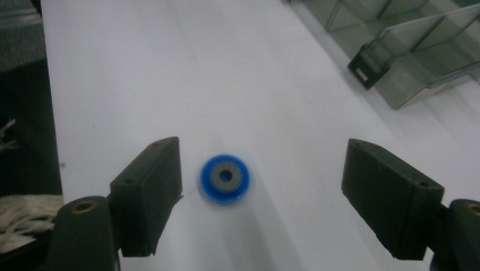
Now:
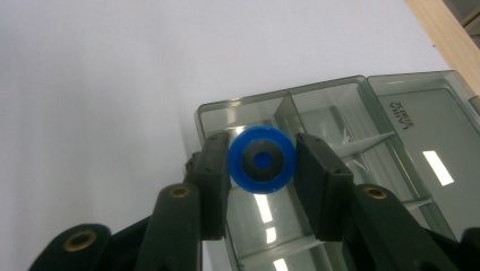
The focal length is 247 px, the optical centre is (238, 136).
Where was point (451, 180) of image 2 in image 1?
out of view
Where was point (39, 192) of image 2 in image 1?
[180, 0]
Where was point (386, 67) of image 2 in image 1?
out of view
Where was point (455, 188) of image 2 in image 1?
out of view
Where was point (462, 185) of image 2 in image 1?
out of view
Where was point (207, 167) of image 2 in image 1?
on the gripper
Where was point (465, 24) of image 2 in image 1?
out of view
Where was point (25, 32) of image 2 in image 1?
out of view
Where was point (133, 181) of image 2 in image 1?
out of view
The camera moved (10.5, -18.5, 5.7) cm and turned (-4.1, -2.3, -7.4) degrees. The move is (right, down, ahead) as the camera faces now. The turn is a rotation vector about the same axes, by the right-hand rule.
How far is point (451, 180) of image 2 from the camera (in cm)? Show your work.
In image 1: out of view, so can't triangulate
Depth ≈ 20.5 cm
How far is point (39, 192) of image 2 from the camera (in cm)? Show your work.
In image 1: (180, 0)
Lens distortion: small
With the camera's turn undone = (180, 0) rotated by (4.1, 2.3, 7.4) degrees = (208, -29)
Shift in y = -29 - 192 = -221 px
Pixels from centre = -29 - 136 = -165 px
Depth = (focal length × move down - pixels from centre × move ahead) / shift = (247 × (-18.5) - (-165) × 5.7) / (-221) = (-4569.5 - (-940.5)) / (-221) = -3629 / (-221) = 16.4 cm
